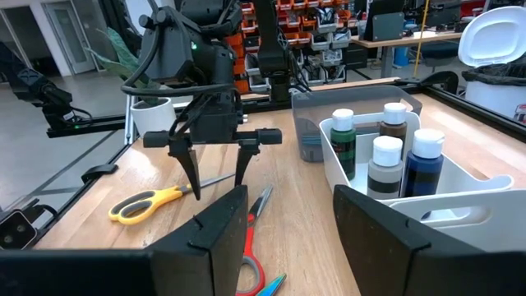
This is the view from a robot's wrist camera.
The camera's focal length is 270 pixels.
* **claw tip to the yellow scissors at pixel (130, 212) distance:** 33.3 cm.
